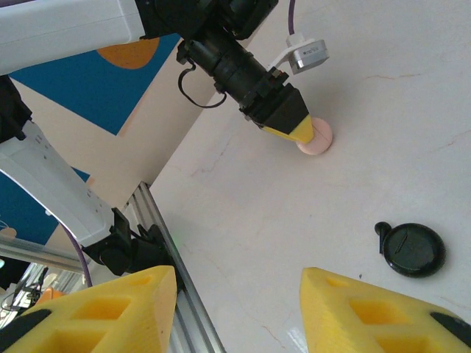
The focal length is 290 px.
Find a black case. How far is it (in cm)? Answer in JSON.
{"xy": [411, 249], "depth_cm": 25.3}
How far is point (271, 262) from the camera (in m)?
0.38
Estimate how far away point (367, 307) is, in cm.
7.0
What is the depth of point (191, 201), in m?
0.58
